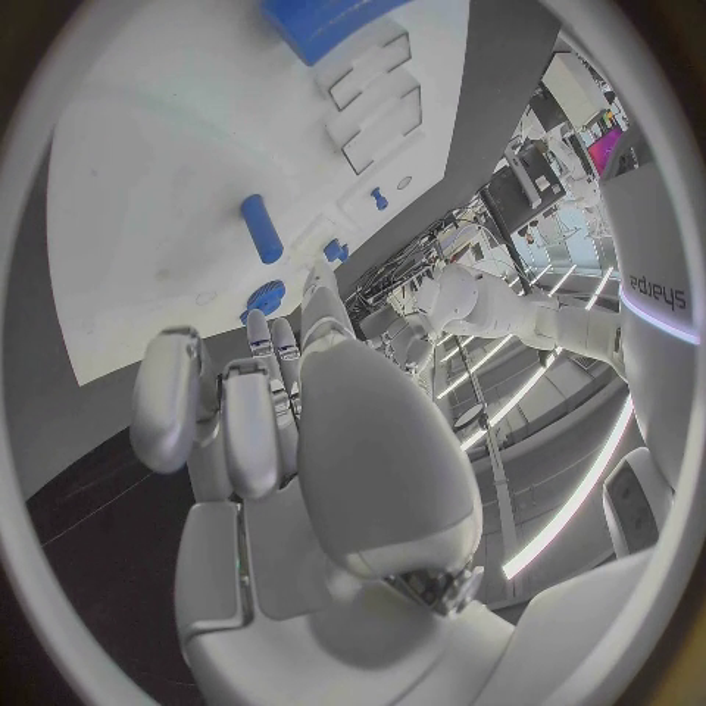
[request] Find the real distance, not the image one, between the point at (x=271, y=291) and the peg at (x=264, y=228). Give it in millimetres.
[reply] 150 millimeters.
[request] How far does the point at (x=246, y=244) sit from the point at (x=502, y=491)? Give it in millimetres.
[reply] 2788 millimeters.
[request] camera to the peg at (x=264, y=228) distance pls
Give it in millimetres.
[reply] 110 millimeters.
[request] camera to the point at (x=405, y=274) distance pls
Give it in millimetres.
[reply] 748 millimeters.
